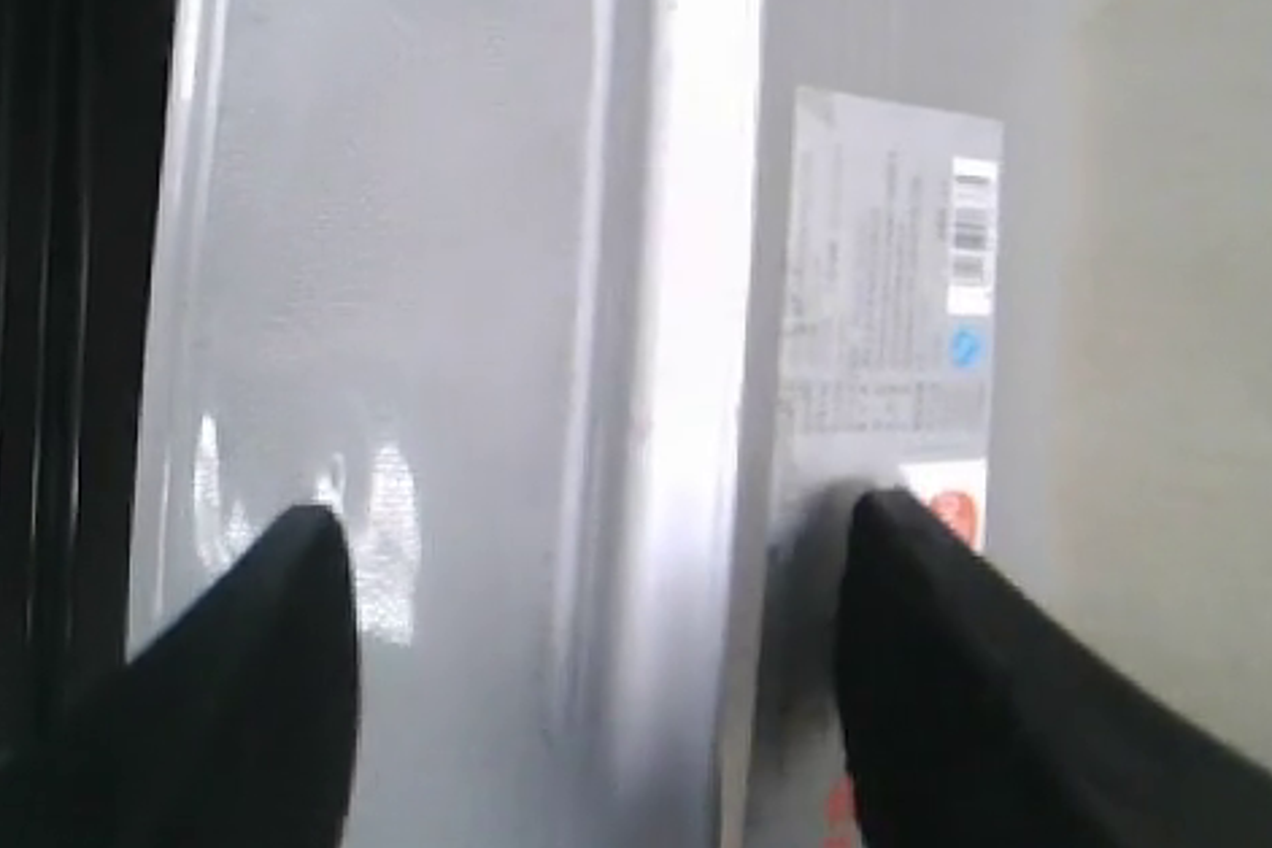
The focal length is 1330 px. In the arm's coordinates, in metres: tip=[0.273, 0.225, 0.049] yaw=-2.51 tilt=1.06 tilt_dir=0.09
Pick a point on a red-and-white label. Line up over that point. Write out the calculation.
Red-and-white label: at (892, 325)
Spot straight below the gripper: (604, 617)
Error right in the picture: about 0.008 m
Error up in the picture: about 0.028 m
Picture right, in the arm's axes = (cos(yaw), sin(yaw)) = (cos(-2.51), sin(-2.51)) = (-0.807, -0.590)
Picture up, in the arm's axes = (-sin(yaw), cos(yaw)) = (0.590, -0.807)
Move = error right * picture right + error up * picture up = 0.008 * (-0.807, -0.590) + 0.028 * (0.590, -0.807) = (0.010, -0.027) m
Target = tip + move = (0.273, 0.225) + (0.010, -0.027) = (0.283, 0.198) m
Distance to move = sqrt(0.010^2 + (-0.027)^2) = 0.029 m
Lined up already (within 0.02 m)? 0.029 >= 0.02, so no
